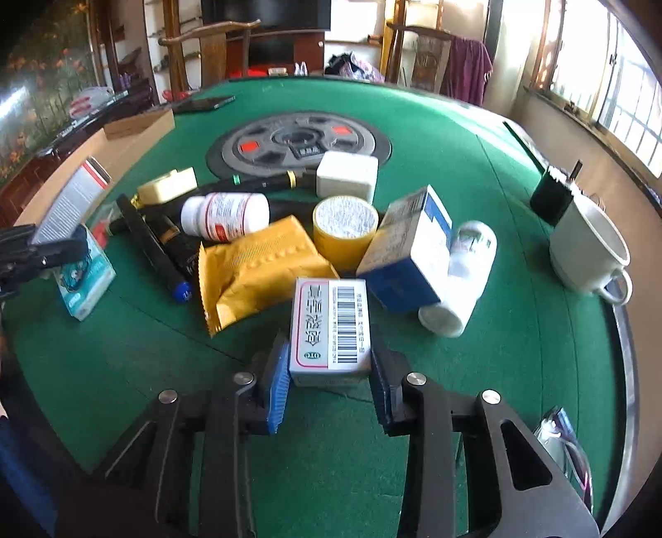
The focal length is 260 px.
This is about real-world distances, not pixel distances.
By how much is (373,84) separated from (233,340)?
652 millimetres

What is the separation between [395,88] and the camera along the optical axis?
0.50 m

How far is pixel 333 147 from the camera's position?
271 mm

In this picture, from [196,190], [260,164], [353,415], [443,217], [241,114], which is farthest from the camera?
[241,114]

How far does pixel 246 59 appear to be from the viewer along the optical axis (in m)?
0.81

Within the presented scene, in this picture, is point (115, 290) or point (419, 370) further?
point (115, 290)

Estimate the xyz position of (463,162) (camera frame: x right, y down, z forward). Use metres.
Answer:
(0.177, -0.141, 0.277)

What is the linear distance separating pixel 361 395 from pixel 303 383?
0.04 m

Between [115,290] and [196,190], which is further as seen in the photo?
[196,190]

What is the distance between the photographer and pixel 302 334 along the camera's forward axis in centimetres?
10.1

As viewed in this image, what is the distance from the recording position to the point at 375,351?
96mm

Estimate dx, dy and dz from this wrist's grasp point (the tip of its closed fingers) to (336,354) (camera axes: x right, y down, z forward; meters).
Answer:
(0.002, -0.004, -0.032)

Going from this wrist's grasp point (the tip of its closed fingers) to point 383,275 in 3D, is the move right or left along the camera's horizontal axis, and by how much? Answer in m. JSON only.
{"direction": "right", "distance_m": 0.027}

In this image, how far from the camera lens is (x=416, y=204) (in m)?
0.14

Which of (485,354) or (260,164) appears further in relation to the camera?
(260,164)

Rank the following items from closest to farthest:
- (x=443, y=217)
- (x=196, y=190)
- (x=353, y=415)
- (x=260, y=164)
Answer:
(x=353, y=415), (x=443, y=217), (x=196, y=190), (x=260, y=164)

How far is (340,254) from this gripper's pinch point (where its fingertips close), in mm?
52

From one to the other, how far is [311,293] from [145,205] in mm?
194

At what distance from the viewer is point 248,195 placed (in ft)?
0.54

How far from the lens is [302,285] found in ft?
0.38

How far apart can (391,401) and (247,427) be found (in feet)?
0.15

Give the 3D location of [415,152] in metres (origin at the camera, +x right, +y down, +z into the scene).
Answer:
(0.109, -0.145, 0.278)

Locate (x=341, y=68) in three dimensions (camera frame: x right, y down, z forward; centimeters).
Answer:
(9.8, -144.0, 140.4)

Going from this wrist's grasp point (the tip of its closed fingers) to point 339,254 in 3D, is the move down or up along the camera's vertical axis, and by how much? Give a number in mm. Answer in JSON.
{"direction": "up", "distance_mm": 46}

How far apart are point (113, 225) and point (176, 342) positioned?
0.504ft

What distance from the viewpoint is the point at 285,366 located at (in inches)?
3.60

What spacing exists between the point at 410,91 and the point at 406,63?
1.58 m
